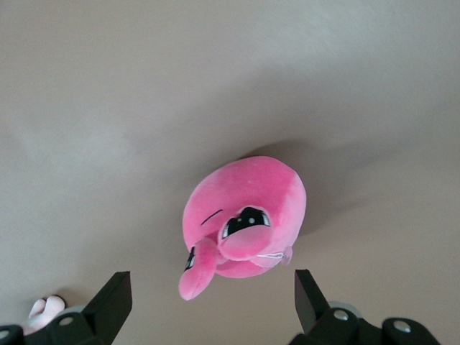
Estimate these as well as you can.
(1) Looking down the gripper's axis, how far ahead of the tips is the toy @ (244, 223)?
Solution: 13.0cm
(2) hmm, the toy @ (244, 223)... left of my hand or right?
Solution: Right
